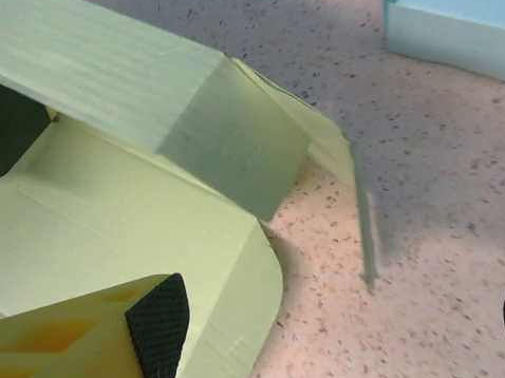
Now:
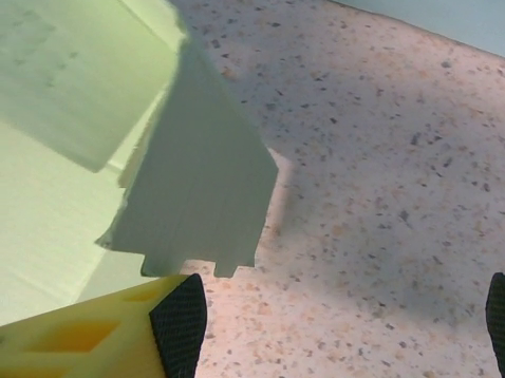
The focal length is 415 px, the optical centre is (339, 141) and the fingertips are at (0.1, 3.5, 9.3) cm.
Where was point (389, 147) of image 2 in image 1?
[454, 172]
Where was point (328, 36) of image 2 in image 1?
[396, 83]
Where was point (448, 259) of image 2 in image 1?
out of view
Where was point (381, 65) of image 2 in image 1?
[442, 105]
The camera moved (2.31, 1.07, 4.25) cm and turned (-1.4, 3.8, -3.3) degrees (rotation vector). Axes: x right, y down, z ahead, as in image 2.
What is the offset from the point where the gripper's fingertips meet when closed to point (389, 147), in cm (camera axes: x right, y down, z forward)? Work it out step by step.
Same point in image 1: (454, 172)
Lens distortion: small
Corrected for the turn = (454, 172) rotated by (1.4, -3.8, 3.3) degrees = (423, 167)
Parallax in x = 423 − 389 = 34 px
Pixels from centre = 423 − 339 = 84 px
Depth = (focal length × move right − pixels from centre × move ahead) ÷ parallax = (415 × 2.31 − 84 × 4.25) ÷ 34 = (958.65 − 357) ÷ 34 = 601.65 ÷ 34 = 17.7 cm
Right of the camera = (x − centre x) × depth ÷ focal length = (389 − 339) × 17.7 ÷ 415 = 2.1 cm
Down from the camera = (y − centre y) × depth ÷ focal length = (147 − 141) × 17.7 ÷ 415 = 0.3 cm
Offset = (right, down, depth) − fingertips = (2.1, 0.3, 17.7) − (0.1, 3.5, 9.3) = (2.0, -3.2, 8.4) cm
If I closed now, would that point be between the fingertips? no
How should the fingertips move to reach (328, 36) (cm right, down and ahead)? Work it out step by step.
Same point in image 1: (396, 83)
Lens distortion: small
Corrected for the turn = (396, 83) rotated by (1.4, -3.8, 3.3) degrees = (372, 76)
Parallax in x = 372 − 328 = 44 px
Pixels from centre = 372 − 339 = 33 px
Depth = (focal length × move right − pixels from centre × move ahead) ÷ parallax = (415 × 2.31 − 33 × 4.25) ÷ 44 = (958.65 − 140.25) ÷ 44 = 818.4 ÷ 44 = 18.6 cm
Right of the camera = (x − centre x) × depth ÷ focal length = (328 − 339) × 18.6 ÷ 415 = -0.5 cm
Down from the camera = (y − centre y) × depth ÷ focal length = (36 − 141) × 18.6 ÷ 415 = -4.7 cm
Offset = (right, down, depth) − fingertips = (-0.5, -4.7, 18.6) − (0.1, 3.5, 9.3) = (-0.6, -8.2, 9.3) cm
If I closed now, would that point be between the fingertips? no
